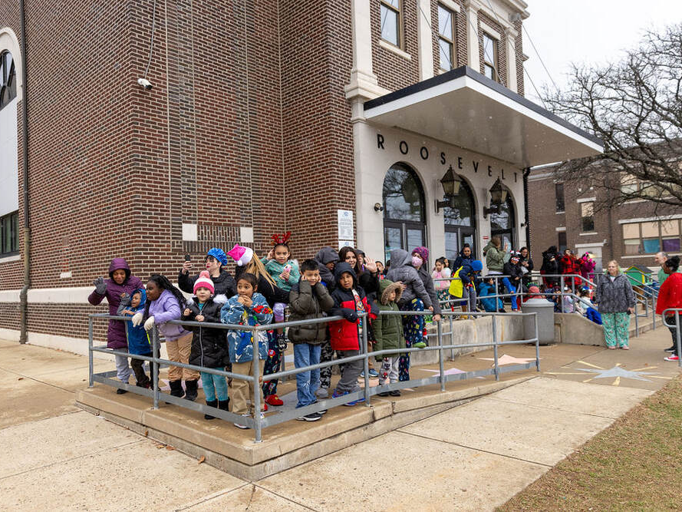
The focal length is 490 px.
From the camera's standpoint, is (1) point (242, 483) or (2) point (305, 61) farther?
(2) point (305, 61)

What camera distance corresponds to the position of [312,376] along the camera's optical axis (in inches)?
189

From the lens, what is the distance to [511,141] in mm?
13058

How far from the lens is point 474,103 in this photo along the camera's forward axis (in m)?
9.85

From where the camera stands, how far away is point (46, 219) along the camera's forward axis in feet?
37.2

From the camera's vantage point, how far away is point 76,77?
10215mm

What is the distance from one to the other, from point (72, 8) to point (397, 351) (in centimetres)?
1010

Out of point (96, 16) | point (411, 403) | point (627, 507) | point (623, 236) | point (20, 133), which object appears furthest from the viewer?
point (623, 236)

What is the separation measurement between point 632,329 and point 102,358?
11086mm

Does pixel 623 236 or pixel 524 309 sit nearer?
pixel 524 309

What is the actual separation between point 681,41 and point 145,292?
22.7m

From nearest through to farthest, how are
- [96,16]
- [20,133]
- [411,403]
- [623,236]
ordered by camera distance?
[411,403] < [96,16] < [20,133] < [623,236]

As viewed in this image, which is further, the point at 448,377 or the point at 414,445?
the point at 448,377

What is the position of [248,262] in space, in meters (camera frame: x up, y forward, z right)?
(-0.07, 4.87, -0.91)

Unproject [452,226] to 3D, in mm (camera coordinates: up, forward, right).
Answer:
(823, 13554, 3064)

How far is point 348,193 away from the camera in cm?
1039

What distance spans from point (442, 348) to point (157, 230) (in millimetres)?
5404

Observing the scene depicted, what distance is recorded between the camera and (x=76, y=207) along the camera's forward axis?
1014 cm

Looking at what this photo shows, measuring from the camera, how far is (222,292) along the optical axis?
16.3 ft

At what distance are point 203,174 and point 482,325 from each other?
19.8 feet

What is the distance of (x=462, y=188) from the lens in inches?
558

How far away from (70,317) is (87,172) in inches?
118

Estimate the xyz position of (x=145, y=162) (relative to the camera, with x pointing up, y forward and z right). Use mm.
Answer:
(1607, 8530, -3358)
